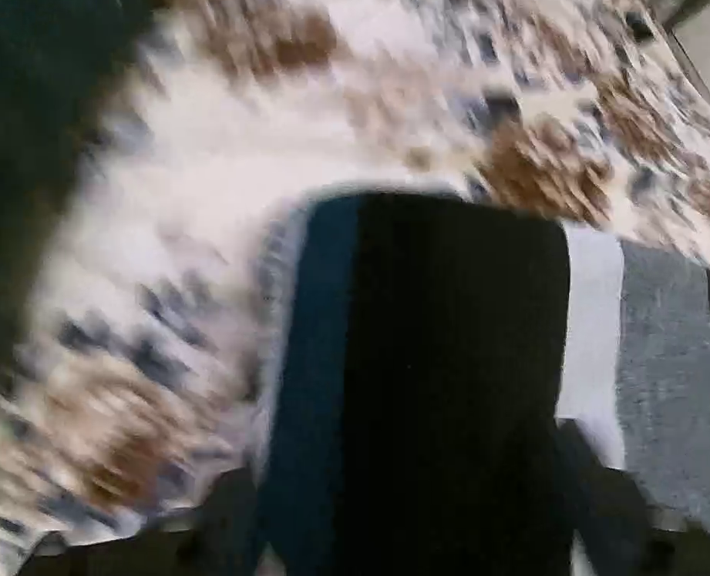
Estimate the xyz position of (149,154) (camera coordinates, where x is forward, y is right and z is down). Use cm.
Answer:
(31.1, -14.9, -9.5)

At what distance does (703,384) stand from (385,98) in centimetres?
32.8

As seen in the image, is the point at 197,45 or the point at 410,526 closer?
the point at 410,526

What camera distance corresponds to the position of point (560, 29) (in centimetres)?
54.5

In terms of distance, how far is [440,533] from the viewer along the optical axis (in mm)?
112

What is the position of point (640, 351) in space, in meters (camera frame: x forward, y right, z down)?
(0.156, 0.107, 0.024)

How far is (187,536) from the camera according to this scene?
0.076 m

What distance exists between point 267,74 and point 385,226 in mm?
270

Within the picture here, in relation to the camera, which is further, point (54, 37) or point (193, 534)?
point (54, 37)

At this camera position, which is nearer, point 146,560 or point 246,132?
point 146,560

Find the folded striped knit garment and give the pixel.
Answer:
(457, 394)

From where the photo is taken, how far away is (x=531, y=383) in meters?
0.139

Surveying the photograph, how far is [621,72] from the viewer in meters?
0.565

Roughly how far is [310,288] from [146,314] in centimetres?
18.0

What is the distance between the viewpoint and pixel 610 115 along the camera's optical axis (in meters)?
0.496

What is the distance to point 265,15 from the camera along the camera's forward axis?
0.382 meters

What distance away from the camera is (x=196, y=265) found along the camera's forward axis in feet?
0.980

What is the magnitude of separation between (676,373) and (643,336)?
0.023 meters
